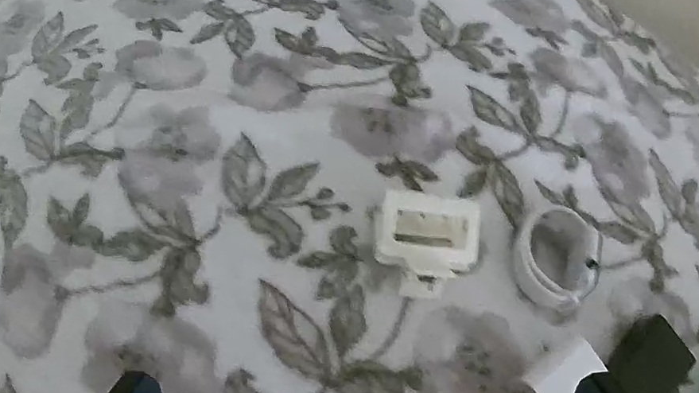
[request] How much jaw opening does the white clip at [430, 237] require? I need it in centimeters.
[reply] The width across the white clip at [430, 237] works out to 5.3cm.
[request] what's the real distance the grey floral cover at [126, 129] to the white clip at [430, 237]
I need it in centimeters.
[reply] The grey floral cover at [126, 129] and the white clip at [430, 237] are 19.3cm apart.
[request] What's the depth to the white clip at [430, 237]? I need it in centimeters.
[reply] The camera is separated from the white clip at [430, 237] by 24.5cm.
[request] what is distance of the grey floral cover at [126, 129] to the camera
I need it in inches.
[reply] Relative to the camera, the grey floral cover at [126, 129] sits at a depth of 10.7in.
